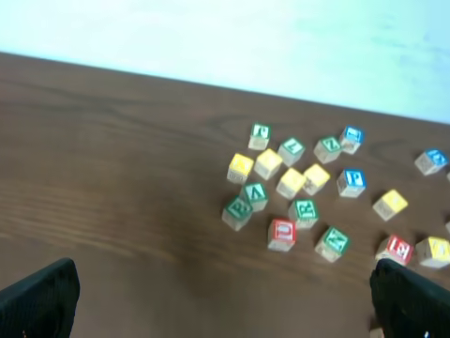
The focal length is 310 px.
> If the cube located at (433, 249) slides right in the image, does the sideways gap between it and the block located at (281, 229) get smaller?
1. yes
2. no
2
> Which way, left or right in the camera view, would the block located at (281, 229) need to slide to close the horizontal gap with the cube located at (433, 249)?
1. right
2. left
1
